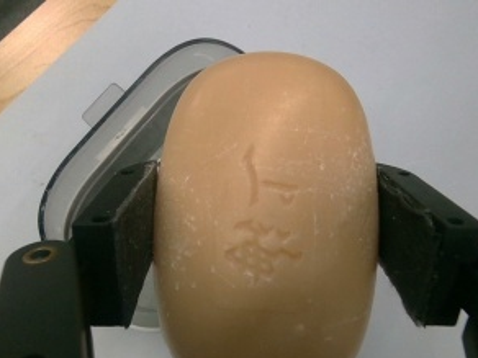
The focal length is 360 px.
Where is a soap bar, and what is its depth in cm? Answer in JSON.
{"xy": [266, 213], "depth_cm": 8.2}
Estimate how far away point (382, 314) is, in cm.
18.1
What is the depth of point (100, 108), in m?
0.142
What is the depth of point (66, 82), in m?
0.222
